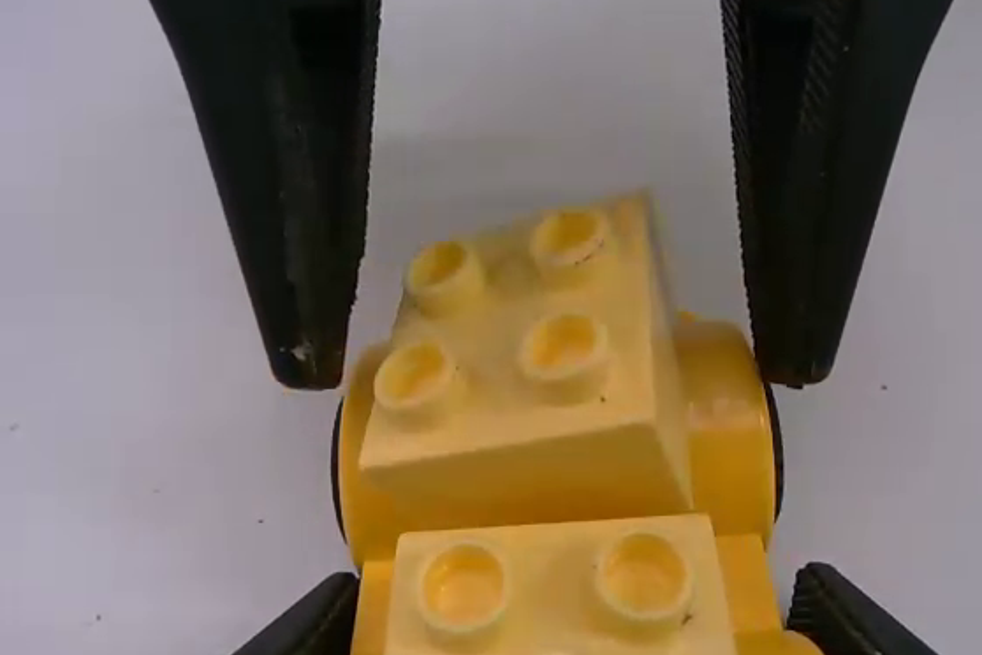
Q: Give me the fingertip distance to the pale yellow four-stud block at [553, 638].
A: roughly 0.035 m
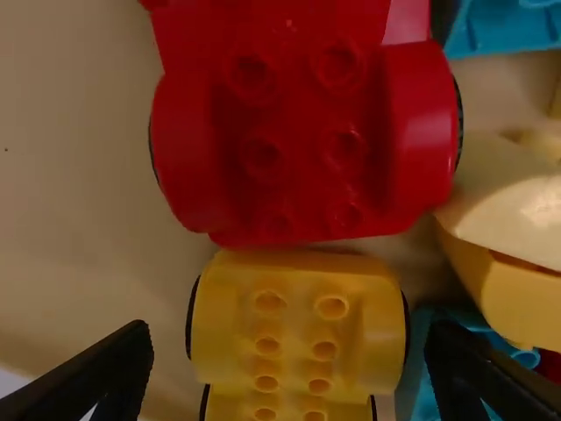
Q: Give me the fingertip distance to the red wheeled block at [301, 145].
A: roughly 0.055 m
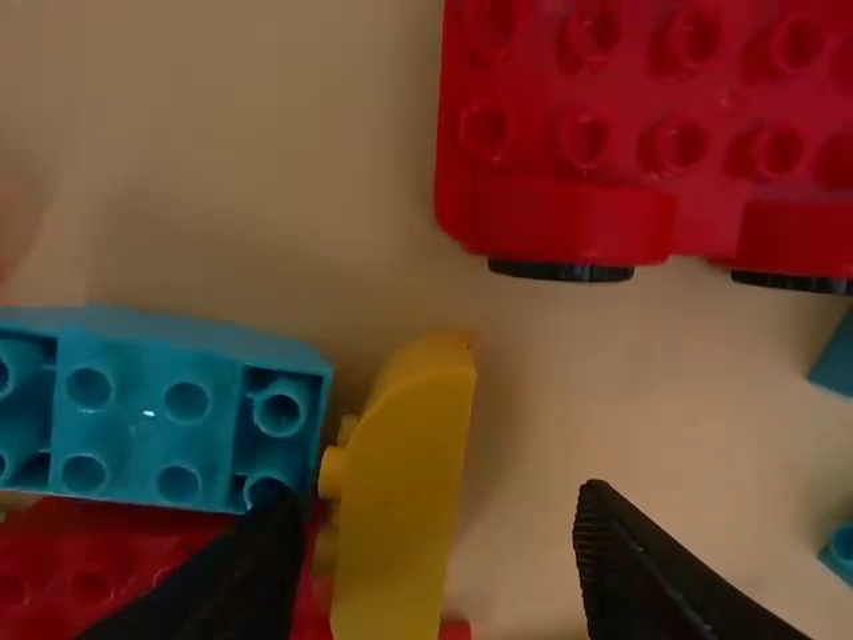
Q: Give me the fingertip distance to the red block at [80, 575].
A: roughly 0.066 m
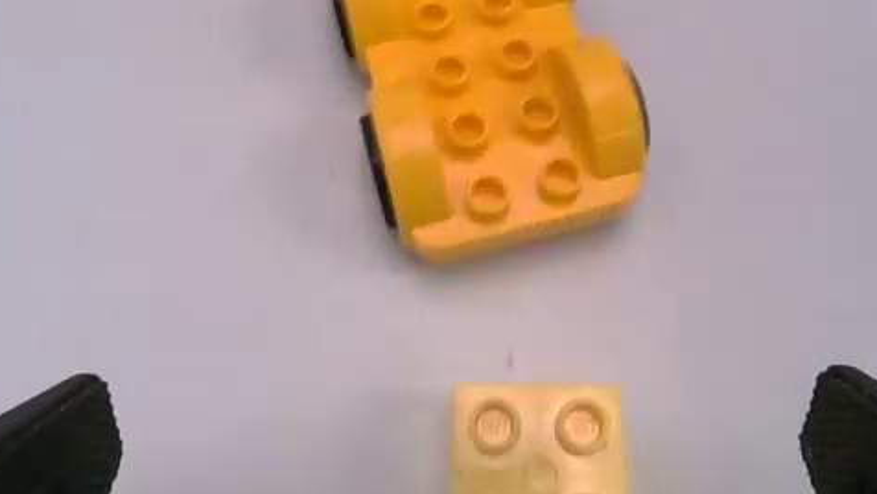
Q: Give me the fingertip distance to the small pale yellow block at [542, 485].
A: roughly 0.042 m
